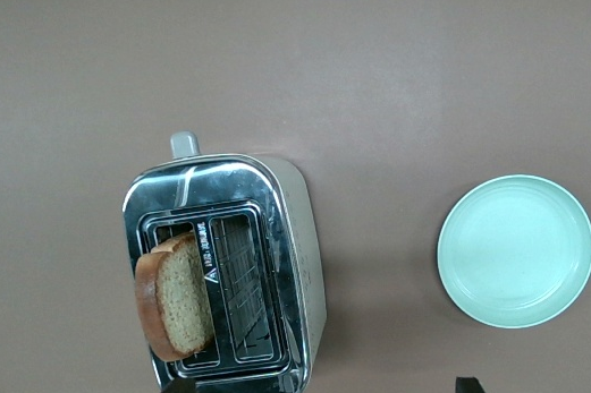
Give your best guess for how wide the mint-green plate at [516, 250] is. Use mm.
200 mm

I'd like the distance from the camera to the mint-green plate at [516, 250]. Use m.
0.570 m

